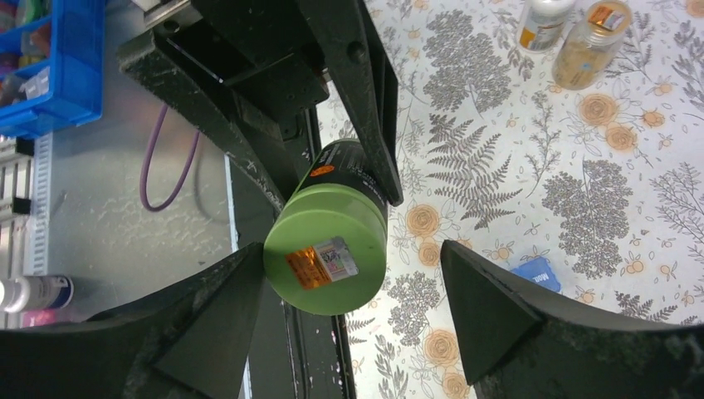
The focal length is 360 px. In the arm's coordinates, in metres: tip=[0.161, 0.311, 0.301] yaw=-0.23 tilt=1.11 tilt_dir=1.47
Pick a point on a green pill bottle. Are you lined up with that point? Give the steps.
Green pill bottle: pixel (326, 238)
Going straight down, the gripper lands at: (353, 247)
Gap right in the image ≈ -0.006 m
Gap up in the image ≈ 0.002 m
Image right, in the arm's axes = (cos(yaw), sin(yaw)) = (cos(-0.23), sin(-0.23)) = (0.974, -0.228)
Image up, in the arm's axes = (-sin(yaw), cos(yaw)) = (0.228, 0.974)
Move = gap right × image right + gap up × image up = -0.006 × (0.974, -0.228) + 0.002 × (0.228, 0.974) = (-0.005, 0.003) m
Goal = tip + move = (0.161, 0.311) + (-0.005, 0.003) = (0.156, 0.314) m
Length of the move = √((-0.005)² + 0.003²) = 0.006 m
Lined up (within 0.02 m)? 0.006 < 0.02, so yes
